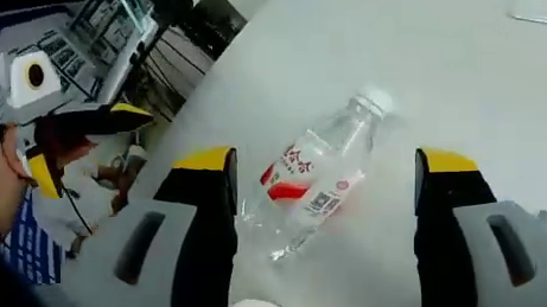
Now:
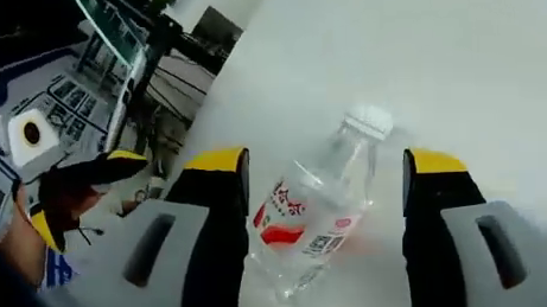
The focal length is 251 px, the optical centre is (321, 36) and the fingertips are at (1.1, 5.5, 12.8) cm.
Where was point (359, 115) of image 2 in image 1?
[367, 96]
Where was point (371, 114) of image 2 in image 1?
[377, 96]
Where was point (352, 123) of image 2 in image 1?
[361, 101]
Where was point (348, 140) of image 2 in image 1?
[353, 116]
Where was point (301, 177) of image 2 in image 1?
[312, 141]
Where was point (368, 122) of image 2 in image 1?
[373, 101]
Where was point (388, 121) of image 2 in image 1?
[388, 104]
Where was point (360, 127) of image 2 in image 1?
[366, 104]
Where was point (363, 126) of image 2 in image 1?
[369, 104]
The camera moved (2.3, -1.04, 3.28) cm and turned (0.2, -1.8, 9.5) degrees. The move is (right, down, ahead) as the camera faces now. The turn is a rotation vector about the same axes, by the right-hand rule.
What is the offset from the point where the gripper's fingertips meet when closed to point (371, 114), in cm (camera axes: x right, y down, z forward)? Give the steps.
Same point in image 1: (377, 96)
Lens distortion: too large to triangulate
Depth ~ 14.6 cm
Right of the camera ~ 3.1 cm
Down from the camera ~ 4.8 cm
Offset = (right, down, depth) - fingertips = (3.1, 4.8, 14.6) - (1.1, 5.5, 12.8) = (2.0, -0.7, 1.8) cm
Is that point where the fingertips would close? no
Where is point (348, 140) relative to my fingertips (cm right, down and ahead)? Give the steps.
Same point in image 1: (353, 116)
Lens distortion: too large to triangulate
Depth ~ 14.2 cm
Right of the camera ~ 1.6 cm
Down from the camera ~ 6.3 cm
Offset = (right, down, depth) - fingertips = (1.6, 6.3, 14.2) - (1.1, 5.5, 12.8) = (0.5, 0.8, 1.4) cm
Is that point where the fingertips would close? maybe
